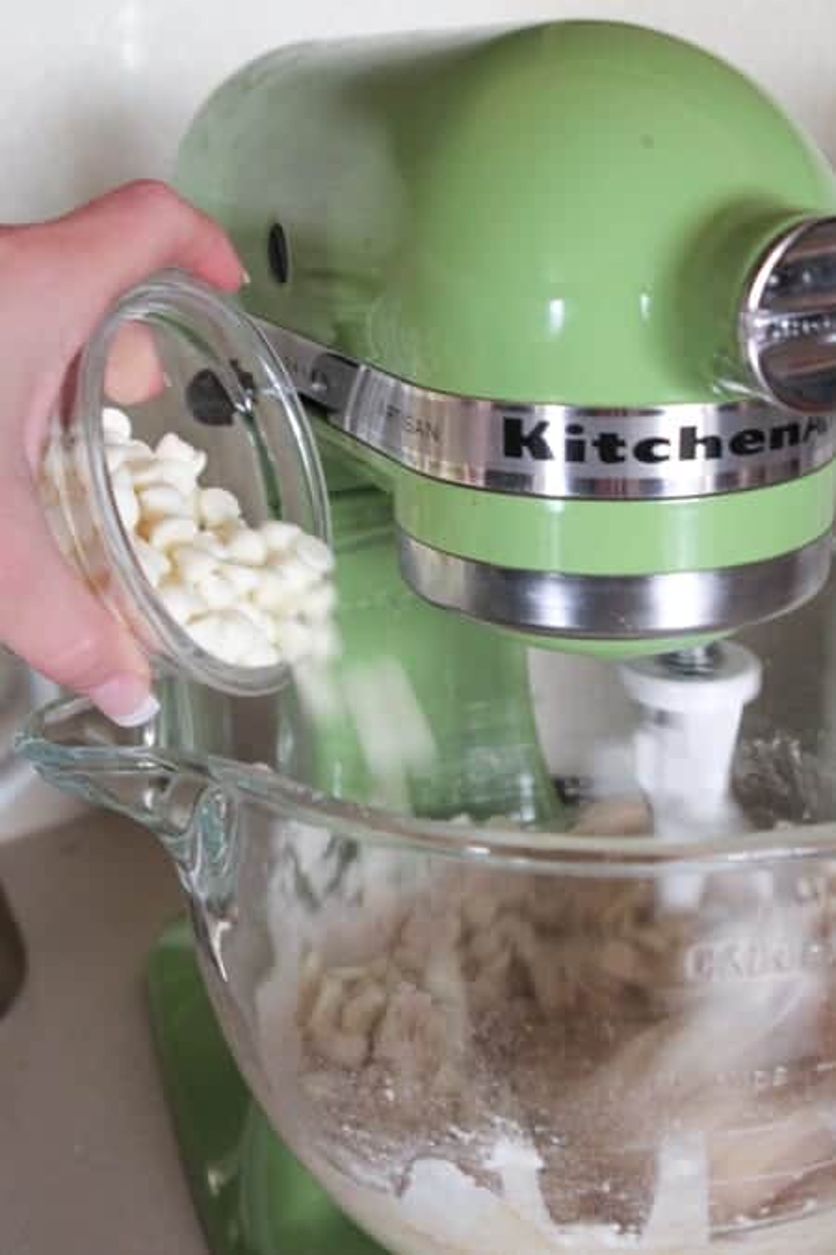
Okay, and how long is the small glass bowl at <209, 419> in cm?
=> 10.2 centimetres
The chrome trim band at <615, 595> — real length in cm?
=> 9.5 centimetres
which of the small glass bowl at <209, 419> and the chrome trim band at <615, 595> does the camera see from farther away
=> the small glass bowl
